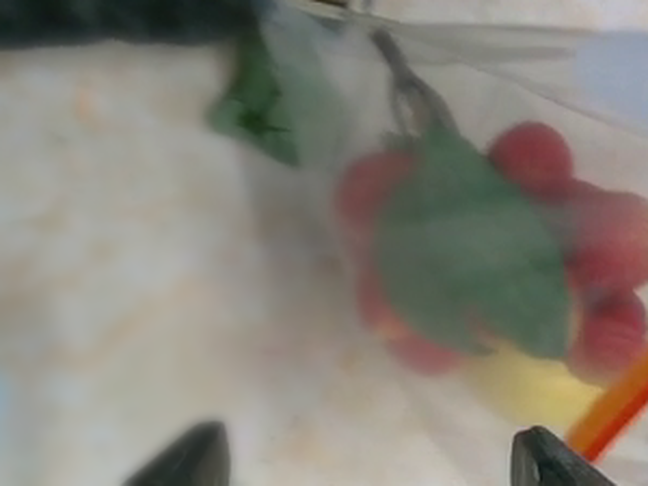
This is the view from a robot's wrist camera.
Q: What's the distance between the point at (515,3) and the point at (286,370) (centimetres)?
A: 26.3 cm
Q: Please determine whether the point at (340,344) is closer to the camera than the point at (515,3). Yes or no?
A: yes
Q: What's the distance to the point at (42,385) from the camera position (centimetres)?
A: 35.8 cm
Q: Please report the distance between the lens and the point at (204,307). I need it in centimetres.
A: 39.5 cm
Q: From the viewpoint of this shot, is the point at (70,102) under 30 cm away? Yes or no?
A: no
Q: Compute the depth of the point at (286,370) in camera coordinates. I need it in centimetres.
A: 40.7 cm
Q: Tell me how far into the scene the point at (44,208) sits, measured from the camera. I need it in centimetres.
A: 37.2 cm
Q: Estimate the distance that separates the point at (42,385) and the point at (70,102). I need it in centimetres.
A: 12.5 cm
